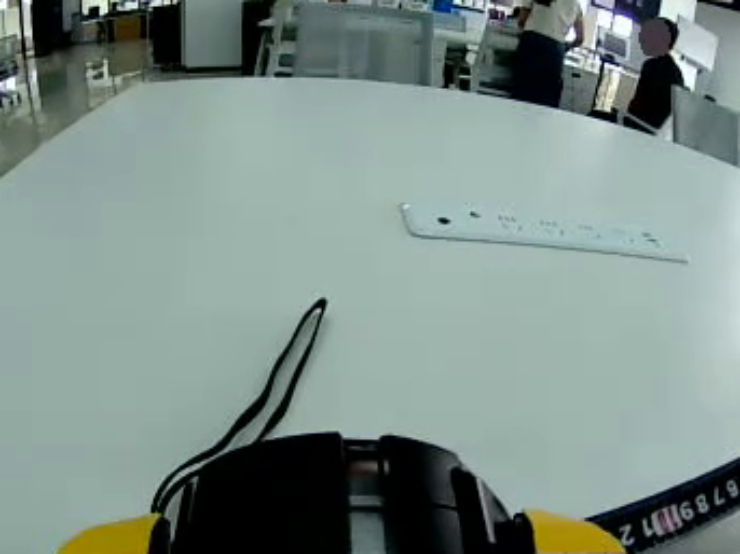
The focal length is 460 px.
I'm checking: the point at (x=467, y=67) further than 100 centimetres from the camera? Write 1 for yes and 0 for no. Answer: 1
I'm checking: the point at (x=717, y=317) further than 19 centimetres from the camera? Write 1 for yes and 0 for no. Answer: 1
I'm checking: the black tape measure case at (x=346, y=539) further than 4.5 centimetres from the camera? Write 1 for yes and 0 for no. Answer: 1
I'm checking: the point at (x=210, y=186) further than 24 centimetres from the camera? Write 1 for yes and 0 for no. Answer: 1
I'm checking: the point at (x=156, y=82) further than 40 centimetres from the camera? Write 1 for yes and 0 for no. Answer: 1
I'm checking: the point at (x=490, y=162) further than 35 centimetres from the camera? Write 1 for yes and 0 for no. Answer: 1
